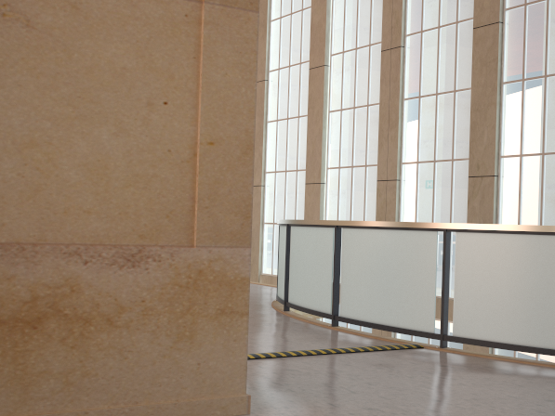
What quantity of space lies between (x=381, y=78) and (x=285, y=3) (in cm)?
595

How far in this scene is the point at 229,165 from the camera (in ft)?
23.2

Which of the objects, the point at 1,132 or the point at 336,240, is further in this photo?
the point at 336,240

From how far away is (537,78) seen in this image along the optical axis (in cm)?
1804

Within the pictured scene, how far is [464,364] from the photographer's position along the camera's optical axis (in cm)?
1030

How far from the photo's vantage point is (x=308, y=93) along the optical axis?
83.3 ft

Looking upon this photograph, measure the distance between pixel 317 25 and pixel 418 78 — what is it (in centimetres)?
486

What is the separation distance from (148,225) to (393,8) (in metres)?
16.7

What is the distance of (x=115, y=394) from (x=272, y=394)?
2004mm

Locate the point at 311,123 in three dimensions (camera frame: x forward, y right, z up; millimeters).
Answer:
(24894, 1034, 2566)

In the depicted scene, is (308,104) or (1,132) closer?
(1,132)

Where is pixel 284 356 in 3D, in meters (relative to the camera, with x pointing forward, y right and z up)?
(10.32, 0.09, -1.86)

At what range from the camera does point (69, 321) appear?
6301mm

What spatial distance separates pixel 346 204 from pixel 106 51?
57.1 feet

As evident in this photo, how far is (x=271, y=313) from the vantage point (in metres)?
15.4

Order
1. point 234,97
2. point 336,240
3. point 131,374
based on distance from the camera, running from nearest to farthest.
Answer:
point 131,374 < point 234,97 < point 336,240

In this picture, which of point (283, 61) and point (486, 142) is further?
point (283, 61)

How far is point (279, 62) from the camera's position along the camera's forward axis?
26.8 meters

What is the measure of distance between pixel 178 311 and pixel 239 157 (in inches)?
56.2

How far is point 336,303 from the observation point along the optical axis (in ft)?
44.4

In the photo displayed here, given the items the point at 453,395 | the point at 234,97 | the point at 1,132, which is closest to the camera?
the point at 1,132

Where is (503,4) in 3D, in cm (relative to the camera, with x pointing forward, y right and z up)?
(1893, 514, 465)

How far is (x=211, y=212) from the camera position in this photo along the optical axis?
275 inches
